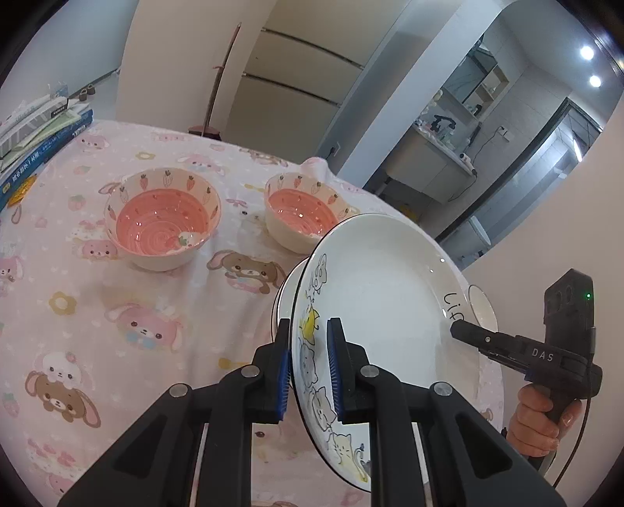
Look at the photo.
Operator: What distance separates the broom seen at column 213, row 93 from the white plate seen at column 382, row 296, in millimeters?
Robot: 1418 mm
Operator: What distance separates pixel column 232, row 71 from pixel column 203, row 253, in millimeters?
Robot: 1299 mm
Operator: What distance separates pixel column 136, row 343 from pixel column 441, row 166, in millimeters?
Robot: 1891 mm
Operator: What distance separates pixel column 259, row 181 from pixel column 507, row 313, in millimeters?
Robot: 714 mm
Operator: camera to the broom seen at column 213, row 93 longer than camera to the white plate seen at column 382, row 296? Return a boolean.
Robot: true
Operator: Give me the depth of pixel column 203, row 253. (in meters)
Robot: 0.245 m
